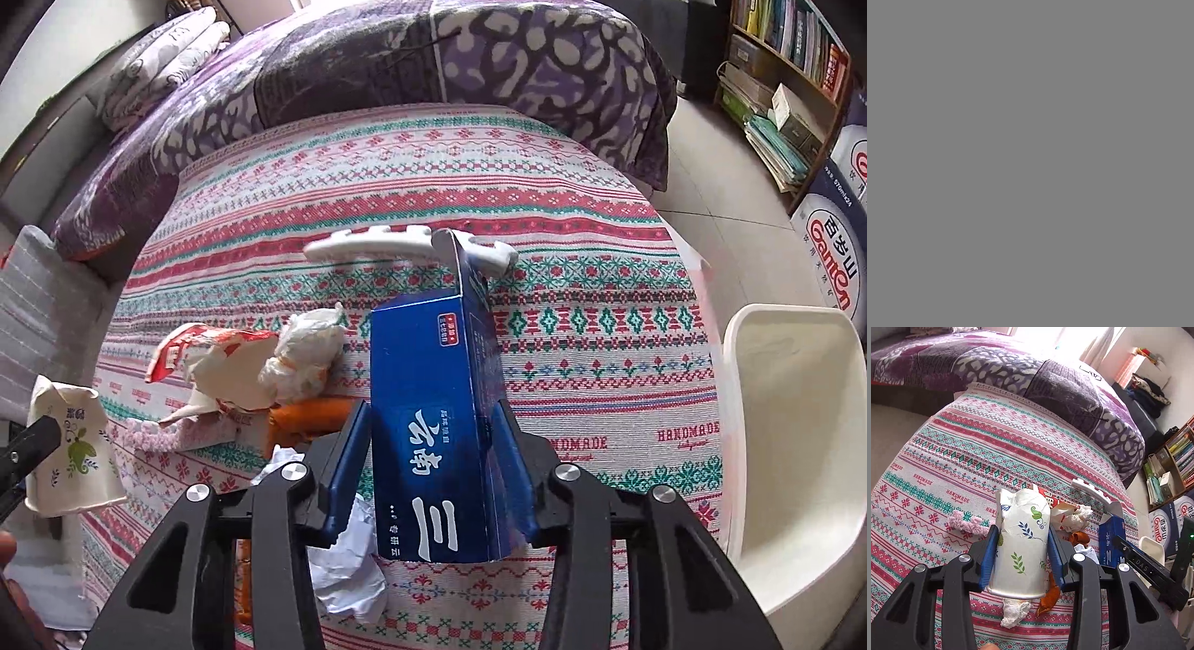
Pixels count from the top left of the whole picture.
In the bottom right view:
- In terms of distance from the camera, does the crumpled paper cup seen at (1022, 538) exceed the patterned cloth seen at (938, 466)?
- No
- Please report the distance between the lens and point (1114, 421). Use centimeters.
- The depth is 45.9 centimeters.
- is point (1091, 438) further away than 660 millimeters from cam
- No
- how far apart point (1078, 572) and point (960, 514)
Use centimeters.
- Roughly 18.0 centimeters in a straight line.
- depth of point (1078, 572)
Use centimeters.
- Approximately 6.9 centimeters.
